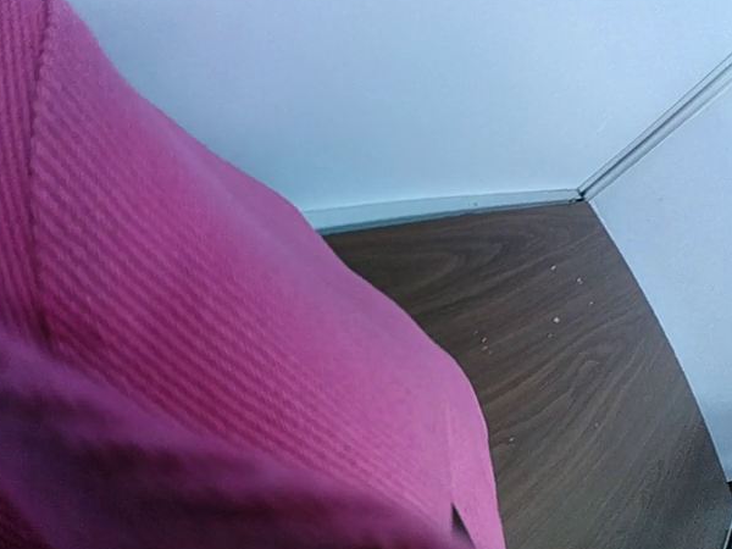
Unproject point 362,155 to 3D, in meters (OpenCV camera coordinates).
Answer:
(-0.003, -0.097, 0.325)

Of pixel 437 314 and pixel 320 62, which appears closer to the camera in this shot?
pixel 320 62

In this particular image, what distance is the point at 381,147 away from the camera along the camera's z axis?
324 millimetres

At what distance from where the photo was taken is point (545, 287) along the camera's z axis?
0.478 meters

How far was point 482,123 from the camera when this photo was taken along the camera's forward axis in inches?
14.01

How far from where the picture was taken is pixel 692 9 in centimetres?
27.7

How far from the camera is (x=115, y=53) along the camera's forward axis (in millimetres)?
148

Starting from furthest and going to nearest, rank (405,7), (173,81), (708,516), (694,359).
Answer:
(694,359)
(708,516)
(405,7)
(173,81)

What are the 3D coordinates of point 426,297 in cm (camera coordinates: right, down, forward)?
(5.6, 2.1, 37.9)

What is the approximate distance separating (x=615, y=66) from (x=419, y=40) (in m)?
0.267

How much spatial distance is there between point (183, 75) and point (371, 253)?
234 millimetres

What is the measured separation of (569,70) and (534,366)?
0.989 ft

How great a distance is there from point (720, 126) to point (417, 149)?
0.601 metres

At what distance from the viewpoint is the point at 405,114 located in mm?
297

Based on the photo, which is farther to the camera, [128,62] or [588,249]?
[588,249]

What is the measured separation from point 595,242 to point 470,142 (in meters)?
0.383

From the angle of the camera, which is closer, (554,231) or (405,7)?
(405,7)

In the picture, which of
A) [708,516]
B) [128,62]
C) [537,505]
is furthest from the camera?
[708,516]

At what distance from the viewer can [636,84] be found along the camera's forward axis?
0.397m

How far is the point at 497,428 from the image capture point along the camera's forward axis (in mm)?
338

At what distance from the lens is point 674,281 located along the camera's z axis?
2.064 ft

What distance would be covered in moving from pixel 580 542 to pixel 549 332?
238 millimetres

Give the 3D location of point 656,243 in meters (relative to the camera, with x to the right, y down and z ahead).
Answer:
(0.554, -0.064, 0.647)
